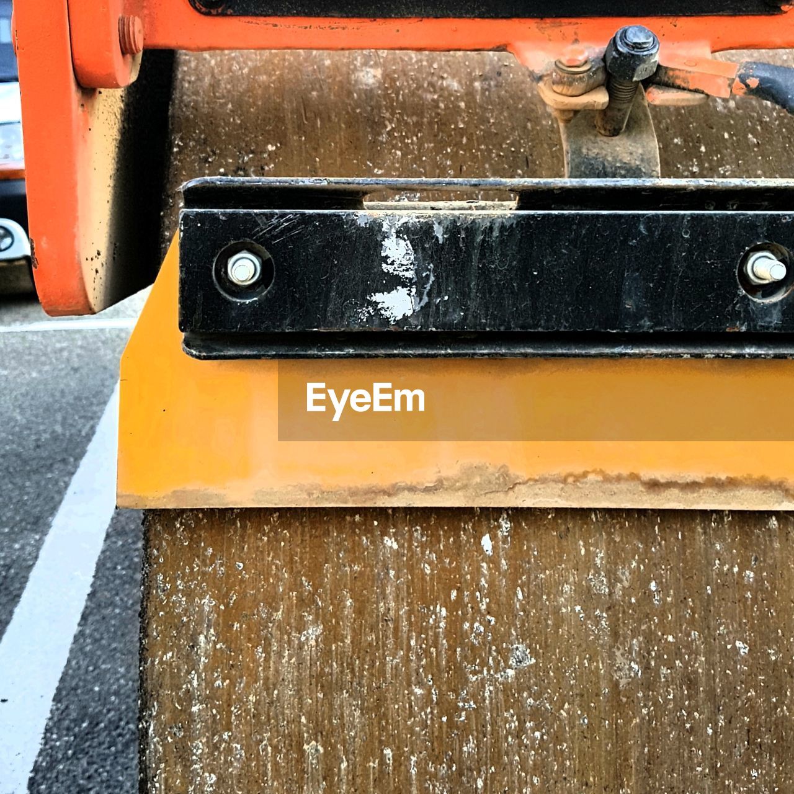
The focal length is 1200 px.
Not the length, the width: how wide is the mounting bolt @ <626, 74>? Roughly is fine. 22 mm
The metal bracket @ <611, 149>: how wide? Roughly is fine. 52 mm
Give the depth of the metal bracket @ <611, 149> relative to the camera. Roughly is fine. 685 mm
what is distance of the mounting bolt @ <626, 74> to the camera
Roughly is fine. 633 mm
